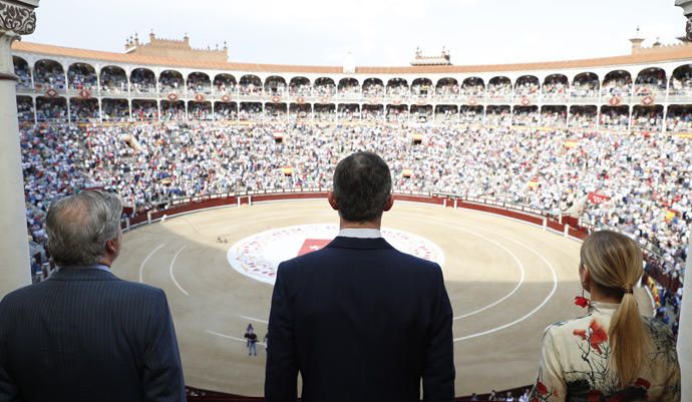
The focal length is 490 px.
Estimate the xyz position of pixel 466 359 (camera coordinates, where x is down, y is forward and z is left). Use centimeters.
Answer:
(436, 1343, -332)

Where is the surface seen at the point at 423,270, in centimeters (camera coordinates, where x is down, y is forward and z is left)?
(36, 255, -41)

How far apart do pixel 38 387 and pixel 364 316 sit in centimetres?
171

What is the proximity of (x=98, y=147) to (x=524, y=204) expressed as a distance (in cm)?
3195

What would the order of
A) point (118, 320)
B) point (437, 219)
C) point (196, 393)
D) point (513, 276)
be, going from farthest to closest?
point (437, 219) > point (513, 276) > point (196, 393) > point (118, 320)

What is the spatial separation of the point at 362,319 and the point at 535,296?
17538 mm

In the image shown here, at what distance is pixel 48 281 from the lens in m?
2.52

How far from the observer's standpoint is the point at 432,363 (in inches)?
103

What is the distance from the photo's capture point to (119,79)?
47.1 m

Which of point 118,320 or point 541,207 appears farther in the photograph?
point 541,207

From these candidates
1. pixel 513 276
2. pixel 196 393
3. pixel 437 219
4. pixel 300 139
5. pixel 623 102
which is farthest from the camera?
pixel 300 139

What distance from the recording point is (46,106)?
41.1 meters

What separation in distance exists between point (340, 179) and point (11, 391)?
6.65ft

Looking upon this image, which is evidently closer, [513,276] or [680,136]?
[513,276]

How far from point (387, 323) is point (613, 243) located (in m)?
1.23

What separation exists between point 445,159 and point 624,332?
41223 mm

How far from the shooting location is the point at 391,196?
9.23ft

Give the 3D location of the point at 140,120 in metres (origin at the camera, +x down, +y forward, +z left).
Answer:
(-7.40, 45.06, 18.91)

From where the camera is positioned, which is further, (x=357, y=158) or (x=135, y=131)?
(x=135, y=131)

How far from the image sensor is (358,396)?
8.38 ft

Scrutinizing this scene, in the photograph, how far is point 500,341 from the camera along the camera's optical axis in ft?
47.7

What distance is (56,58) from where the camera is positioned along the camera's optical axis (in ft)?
133

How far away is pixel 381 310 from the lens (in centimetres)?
250
